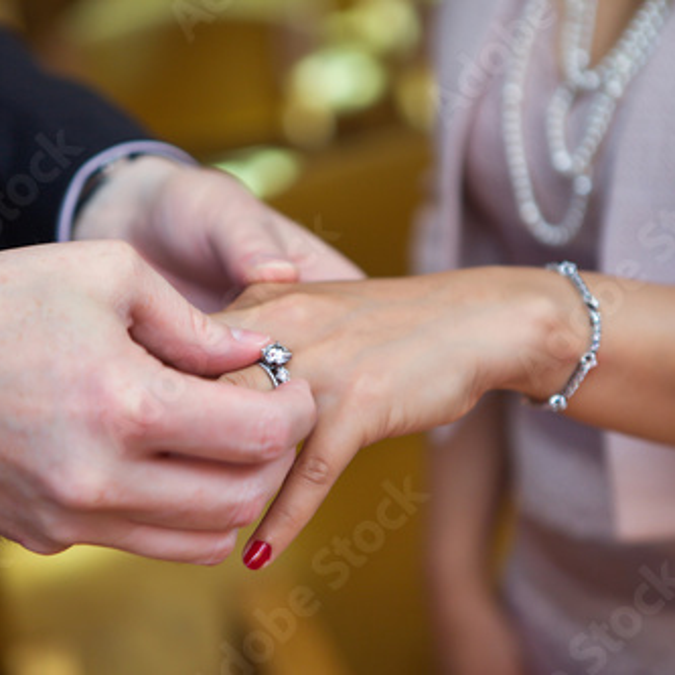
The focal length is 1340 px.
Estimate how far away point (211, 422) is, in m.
0.419
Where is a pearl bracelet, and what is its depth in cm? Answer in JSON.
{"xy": [594, 345], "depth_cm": 50.2}
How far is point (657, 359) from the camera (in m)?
0.505
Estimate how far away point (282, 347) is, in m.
0.486
